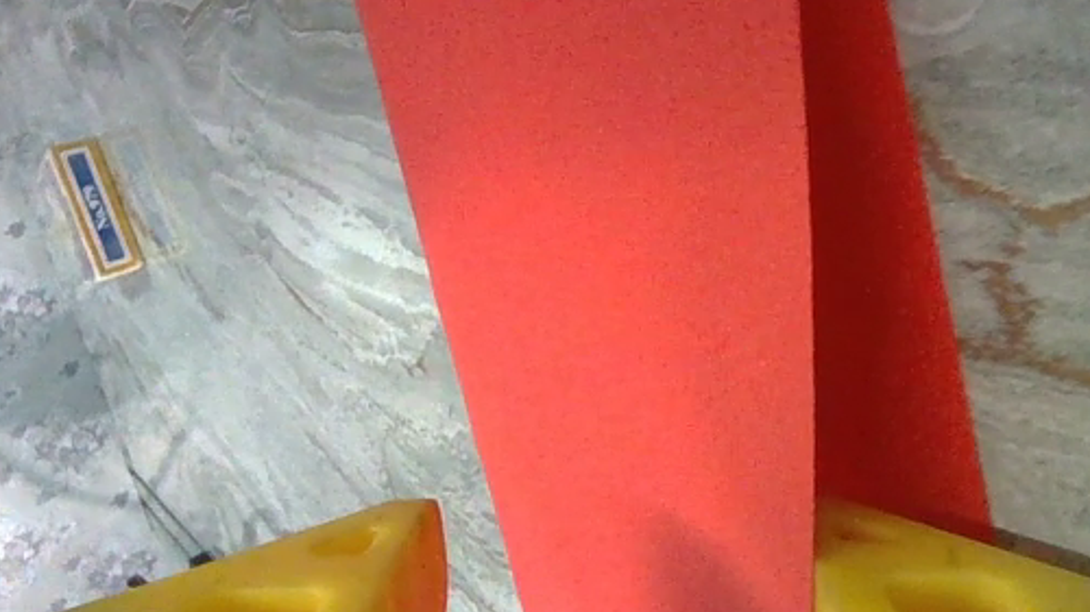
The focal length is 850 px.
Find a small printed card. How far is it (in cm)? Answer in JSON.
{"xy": [97, 210], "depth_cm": 35.8}
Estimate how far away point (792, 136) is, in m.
0.083
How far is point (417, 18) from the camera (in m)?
0.131
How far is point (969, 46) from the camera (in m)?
0.072
